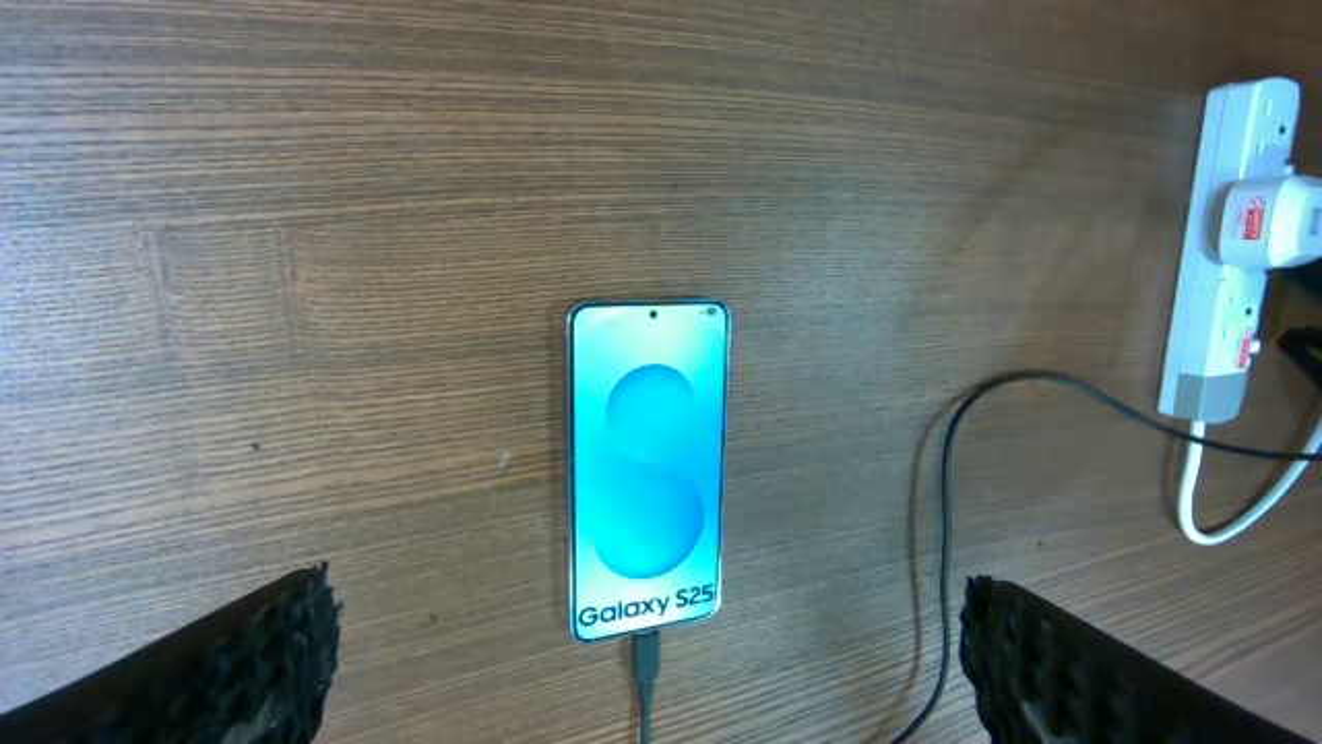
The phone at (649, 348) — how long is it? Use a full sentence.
Based on the photo, the length of the phone at (649, 348) is estimated at 14.3 cm.
